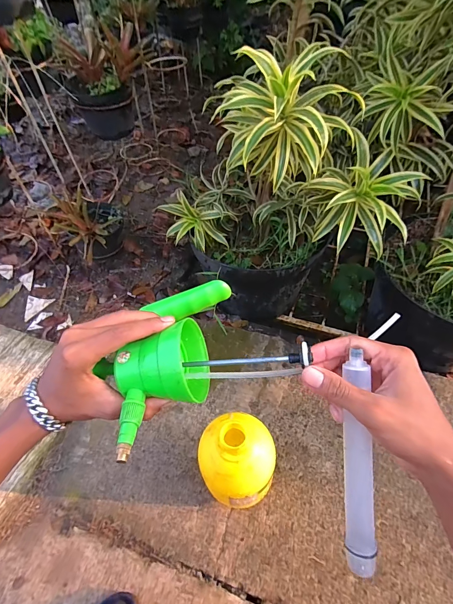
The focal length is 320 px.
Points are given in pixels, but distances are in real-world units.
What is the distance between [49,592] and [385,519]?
597 millimetres

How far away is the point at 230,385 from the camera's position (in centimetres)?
76.4

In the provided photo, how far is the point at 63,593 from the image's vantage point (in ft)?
1.765

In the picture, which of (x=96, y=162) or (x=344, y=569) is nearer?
(x=344, y=569)

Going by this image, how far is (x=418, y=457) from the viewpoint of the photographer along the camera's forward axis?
0.763ft

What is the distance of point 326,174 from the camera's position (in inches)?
22.35

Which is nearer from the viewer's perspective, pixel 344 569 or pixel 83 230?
pixel 344 569

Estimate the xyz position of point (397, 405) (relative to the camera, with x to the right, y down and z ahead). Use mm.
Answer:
(129, 78, 241)

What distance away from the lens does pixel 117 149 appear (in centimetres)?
135.0

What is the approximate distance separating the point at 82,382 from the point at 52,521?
0.526 meters

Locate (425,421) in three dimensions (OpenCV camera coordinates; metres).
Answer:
(0.149, 0.089, 0.240)

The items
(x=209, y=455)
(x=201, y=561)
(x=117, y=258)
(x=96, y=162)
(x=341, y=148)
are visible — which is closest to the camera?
(x=209, y=455)

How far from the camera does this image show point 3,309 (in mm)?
941

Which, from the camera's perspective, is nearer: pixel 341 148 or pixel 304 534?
pixel 304 534

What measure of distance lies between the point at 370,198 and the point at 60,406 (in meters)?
0.534

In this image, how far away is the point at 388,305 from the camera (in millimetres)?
761

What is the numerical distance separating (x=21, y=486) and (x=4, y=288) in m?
0.595

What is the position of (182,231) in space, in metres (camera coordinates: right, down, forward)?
(-0.101, -0.161, 0.728)

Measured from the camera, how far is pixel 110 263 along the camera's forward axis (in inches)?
40.77

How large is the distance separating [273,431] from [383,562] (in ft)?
0.905

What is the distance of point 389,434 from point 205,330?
64.6 centimetres

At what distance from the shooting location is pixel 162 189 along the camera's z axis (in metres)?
1.268

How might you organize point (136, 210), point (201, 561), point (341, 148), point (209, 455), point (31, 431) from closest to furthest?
point (31, 431) < point (209, 455) < point (201, 561) < point (341, 148) < point (136, 210)
